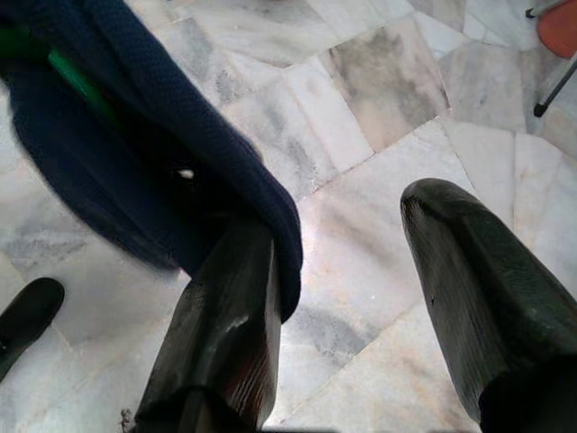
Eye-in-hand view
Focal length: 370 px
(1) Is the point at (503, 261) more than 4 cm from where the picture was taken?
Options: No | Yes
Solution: Yes
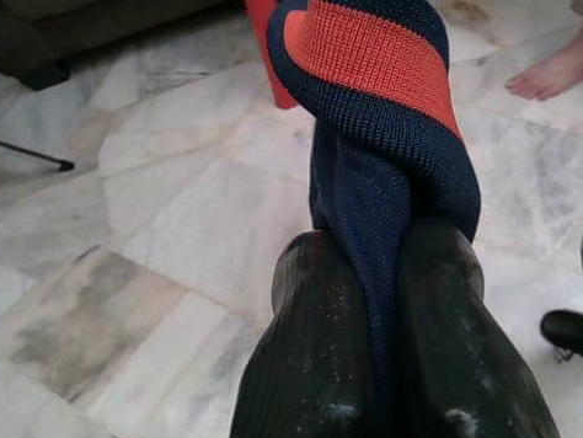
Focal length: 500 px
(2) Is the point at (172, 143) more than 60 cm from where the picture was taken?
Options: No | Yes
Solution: Yes
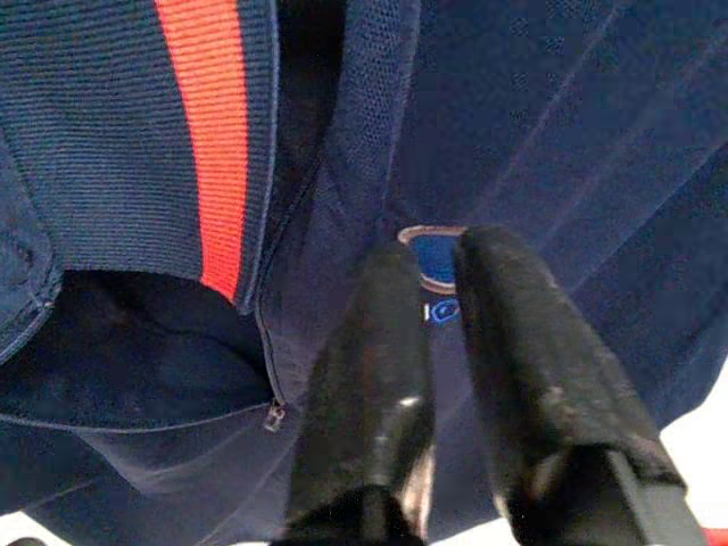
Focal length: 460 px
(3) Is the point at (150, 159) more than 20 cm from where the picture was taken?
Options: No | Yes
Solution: No
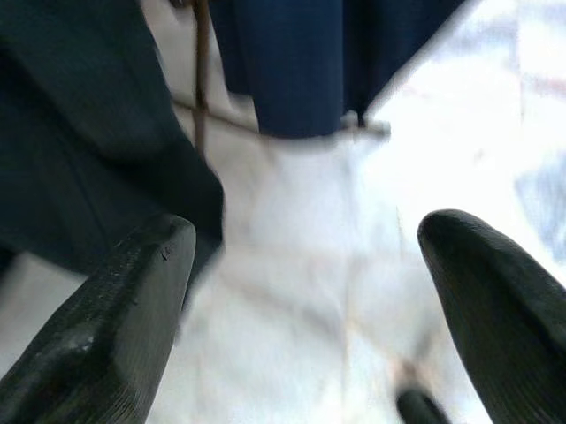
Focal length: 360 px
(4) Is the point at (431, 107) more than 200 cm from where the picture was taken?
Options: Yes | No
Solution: No
